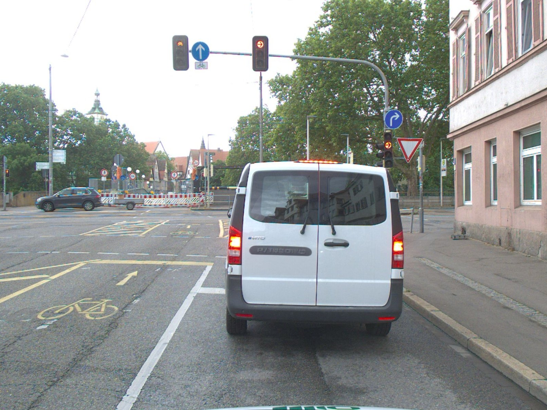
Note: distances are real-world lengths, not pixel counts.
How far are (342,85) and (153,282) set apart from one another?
3844cm

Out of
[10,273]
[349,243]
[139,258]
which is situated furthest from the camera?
[139,258]

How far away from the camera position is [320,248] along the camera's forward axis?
5456mm

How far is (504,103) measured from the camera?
572 inches

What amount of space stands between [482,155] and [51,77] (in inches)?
1557

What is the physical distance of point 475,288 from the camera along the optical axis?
9.12m

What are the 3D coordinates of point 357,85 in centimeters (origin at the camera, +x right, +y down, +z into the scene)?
(641, -876, 4216)

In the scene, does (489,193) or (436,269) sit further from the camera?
(489,193)

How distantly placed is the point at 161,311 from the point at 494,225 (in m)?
11.2

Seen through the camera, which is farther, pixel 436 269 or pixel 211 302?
pixel 436 269

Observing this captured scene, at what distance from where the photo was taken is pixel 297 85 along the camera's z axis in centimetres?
4420

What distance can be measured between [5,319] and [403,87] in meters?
38.6

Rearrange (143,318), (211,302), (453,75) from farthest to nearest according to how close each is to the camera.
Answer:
1. (453,75)
2. (211,302)
3. (143,318)

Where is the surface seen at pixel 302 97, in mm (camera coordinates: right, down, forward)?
(2437, -8769, 46936)

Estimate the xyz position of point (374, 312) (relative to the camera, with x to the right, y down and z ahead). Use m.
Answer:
(0.98, 1.00, 5.35)

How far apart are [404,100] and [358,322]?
40.9 m

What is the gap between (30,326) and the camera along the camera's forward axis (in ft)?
21.3

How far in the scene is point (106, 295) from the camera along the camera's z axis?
27.7ft

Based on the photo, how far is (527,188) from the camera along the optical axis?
45.2ft

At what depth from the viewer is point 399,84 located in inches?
1705

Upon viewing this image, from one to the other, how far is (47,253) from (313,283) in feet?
31.7

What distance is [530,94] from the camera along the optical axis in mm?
12957

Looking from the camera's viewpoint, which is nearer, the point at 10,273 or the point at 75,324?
the point at 75,324
